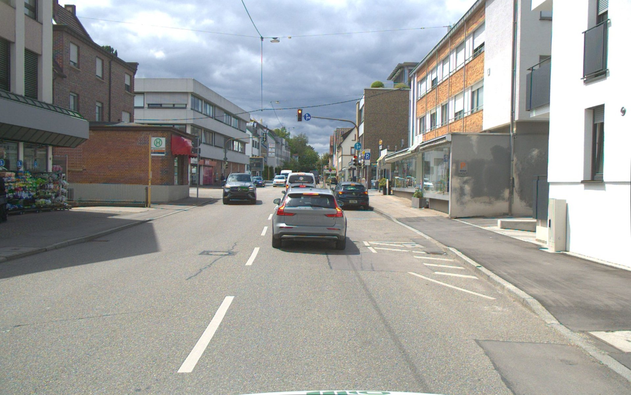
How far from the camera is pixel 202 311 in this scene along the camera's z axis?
6.48 metres

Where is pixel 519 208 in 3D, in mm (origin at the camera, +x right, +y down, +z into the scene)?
(8361, 581, 22335)

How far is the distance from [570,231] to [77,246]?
12238mm

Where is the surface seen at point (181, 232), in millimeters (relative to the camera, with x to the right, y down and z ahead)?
(-4427, 1161, 16860)

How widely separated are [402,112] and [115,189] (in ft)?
122

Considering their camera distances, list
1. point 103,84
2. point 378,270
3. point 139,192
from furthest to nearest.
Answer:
point 103,84 > point 139,192 > point 378,270

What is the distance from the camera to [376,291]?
7.95 meters

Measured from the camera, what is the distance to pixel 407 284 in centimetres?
863

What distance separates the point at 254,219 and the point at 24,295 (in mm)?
14383

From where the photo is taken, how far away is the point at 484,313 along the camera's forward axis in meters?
6.90

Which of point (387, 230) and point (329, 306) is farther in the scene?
point (387, 230)

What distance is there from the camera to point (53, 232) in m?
15.3

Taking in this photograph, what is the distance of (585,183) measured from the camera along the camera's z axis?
12052 millimetres

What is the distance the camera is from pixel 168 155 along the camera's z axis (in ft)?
102

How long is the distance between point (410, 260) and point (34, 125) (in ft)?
46.9

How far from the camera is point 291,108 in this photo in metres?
43.0

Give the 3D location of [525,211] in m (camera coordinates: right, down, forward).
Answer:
(8.55, 0.67, 22.09)

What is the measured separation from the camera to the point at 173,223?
2022 cm

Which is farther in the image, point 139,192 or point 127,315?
point 139,192

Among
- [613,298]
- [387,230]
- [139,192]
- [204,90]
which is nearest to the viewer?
[613,298]

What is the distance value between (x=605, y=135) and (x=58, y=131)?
18423 millimetres

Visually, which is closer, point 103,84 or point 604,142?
point 604,142

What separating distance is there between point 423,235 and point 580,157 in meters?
5.91
